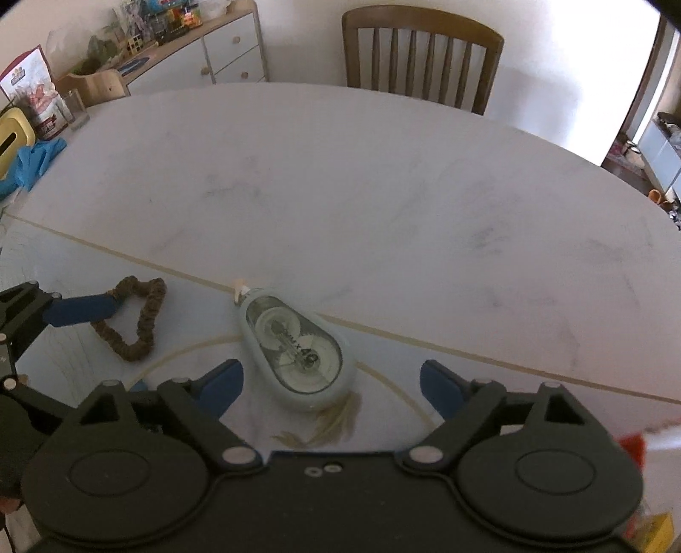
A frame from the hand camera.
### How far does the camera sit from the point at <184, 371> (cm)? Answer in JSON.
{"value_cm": 18.6}

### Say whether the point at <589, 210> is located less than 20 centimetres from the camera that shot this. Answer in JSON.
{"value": false}

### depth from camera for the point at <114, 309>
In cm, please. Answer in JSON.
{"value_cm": 19.9}

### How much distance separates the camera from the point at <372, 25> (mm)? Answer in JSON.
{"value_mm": 654}

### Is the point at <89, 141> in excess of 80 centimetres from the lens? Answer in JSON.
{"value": false}

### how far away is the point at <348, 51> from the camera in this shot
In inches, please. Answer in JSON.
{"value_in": 28.9}

